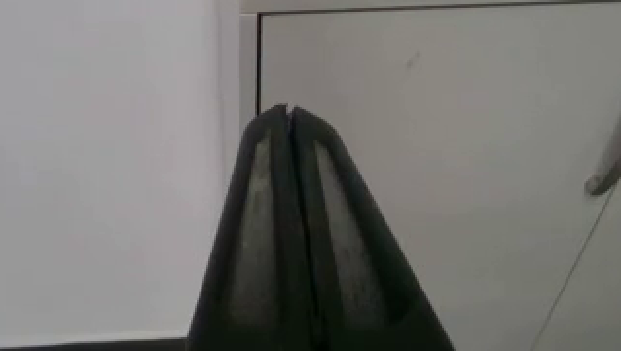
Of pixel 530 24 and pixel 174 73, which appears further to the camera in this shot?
pixel 174 73

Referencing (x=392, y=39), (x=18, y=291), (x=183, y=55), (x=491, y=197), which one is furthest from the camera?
(x=18, y=291)

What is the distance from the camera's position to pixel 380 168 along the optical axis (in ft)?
1.129

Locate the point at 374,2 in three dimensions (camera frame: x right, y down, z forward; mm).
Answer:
(27, -75, 278)

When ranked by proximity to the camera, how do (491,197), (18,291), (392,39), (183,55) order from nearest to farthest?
(392,39) → (491,197) → (183,55) → (18,291)

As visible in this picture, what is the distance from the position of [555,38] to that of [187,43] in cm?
32.2

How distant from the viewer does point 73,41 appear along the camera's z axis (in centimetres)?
52.1

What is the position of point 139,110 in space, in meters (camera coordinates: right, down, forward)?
(-0.161, -0.061, 0.574)

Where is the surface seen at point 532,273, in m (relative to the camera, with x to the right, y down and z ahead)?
(0.143, 0.064, 0.435)

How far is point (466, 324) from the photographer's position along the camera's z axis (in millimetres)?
464

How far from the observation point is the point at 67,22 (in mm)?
511

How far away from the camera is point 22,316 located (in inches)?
28.71

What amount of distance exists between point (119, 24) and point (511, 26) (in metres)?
0.339

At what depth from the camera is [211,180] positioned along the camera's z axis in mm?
633

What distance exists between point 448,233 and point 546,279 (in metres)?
0.096

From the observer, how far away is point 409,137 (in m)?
0.334

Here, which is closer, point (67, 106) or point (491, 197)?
point (491, 197)

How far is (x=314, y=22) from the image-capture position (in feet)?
0.912

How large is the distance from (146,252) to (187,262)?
4.9cm

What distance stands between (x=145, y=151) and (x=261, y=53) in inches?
13.89

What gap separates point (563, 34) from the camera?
0.311 metres

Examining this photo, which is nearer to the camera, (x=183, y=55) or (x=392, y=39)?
(x=392, y=39)
